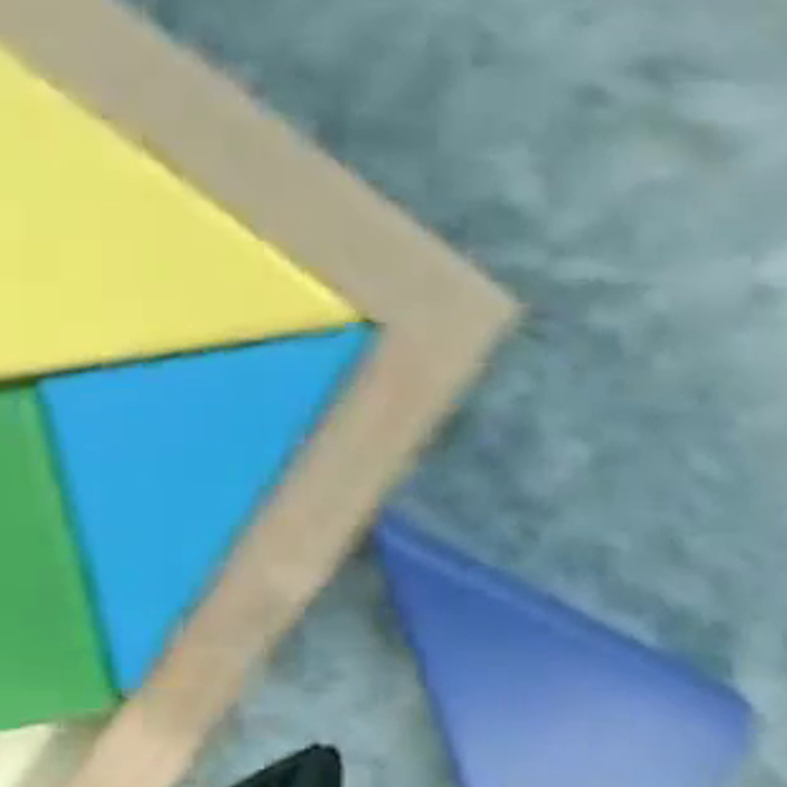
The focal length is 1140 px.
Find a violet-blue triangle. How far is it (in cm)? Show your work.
Position in the image: (577, 732)
Edge pixels: (460, 782), (729, 690)
Span in the image = sqrt((729 - 460)^2 + (782 - 690)^2) = 284 px
True span: about 3.2 cm
Depth = focal length * true span / span in the image = 1140 * 3.2 / 284 = 12.8 cm
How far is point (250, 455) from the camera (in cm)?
11.8
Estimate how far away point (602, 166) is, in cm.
12.2
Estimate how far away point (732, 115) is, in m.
0.12
